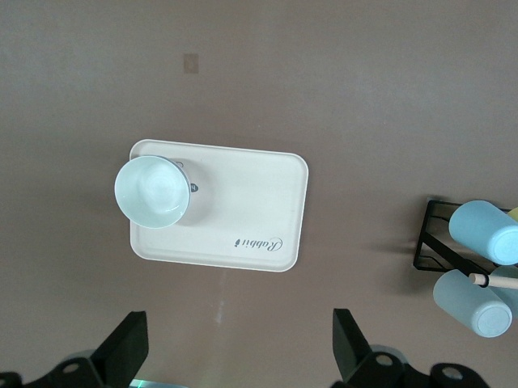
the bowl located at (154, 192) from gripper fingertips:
41.6 cm
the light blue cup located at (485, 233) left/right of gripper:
right
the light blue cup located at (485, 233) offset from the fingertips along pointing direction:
25.4 cm
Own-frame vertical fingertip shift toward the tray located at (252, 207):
up
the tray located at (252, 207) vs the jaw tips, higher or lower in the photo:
higher
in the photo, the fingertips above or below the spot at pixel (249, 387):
above
